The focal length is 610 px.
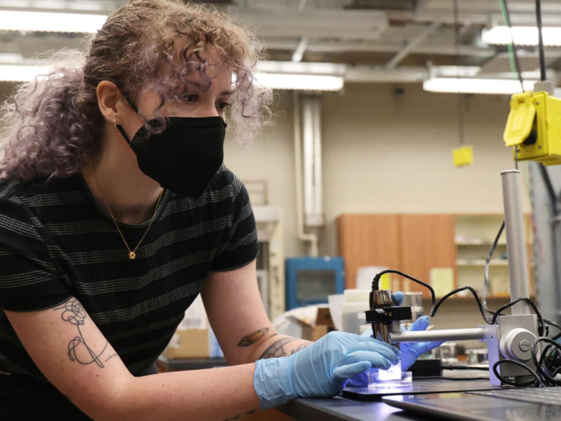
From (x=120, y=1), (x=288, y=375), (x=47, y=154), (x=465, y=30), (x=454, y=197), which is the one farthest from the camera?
(x=454, y=197)

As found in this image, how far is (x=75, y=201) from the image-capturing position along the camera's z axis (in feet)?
3.69

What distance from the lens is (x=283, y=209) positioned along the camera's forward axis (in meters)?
6.24

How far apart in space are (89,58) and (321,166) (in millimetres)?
5148

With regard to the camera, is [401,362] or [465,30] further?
[465,30]

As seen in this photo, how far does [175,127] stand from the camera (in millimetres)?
1079

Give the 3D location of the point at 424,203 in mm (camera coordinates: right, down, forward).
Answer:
(1530, -71, 6454)

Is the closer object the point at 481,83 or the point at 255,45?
the point at 255,45

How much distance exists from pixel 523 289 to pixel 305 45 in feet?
15.2

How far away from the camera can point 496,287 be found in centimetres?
580

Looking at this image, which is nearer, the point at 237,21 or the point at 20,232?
the point at 20,232

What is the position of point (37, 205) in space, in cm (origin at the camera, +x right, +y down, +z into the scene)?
(-43, -1, 107)

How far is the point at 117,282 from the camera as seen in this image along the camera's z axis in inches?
45.0

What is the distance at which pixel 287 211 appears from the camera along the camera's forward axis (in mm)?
6250

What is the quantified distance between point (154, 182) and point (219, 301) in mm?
305

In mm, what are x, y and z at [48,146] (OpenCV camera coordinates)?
(-437, -120, 1144)

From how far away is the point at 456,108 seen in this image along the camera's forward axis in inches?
259

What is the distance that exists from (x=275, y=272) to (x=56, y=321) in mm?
4414

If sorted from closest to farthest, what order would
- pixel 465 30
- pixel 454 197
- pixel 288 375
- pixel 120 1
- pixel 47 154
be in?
pixel 288 375
pixel 47 154
pixel 120 1
pixel 465 30
pixel 454 197

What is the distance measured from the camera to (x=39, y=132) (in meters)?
1.18

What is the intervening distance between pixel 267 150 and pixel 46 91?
16.5 feet

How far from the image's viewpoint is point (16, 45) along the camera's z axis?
499 centimetres

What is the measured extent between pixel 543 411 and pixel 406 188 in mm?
5963
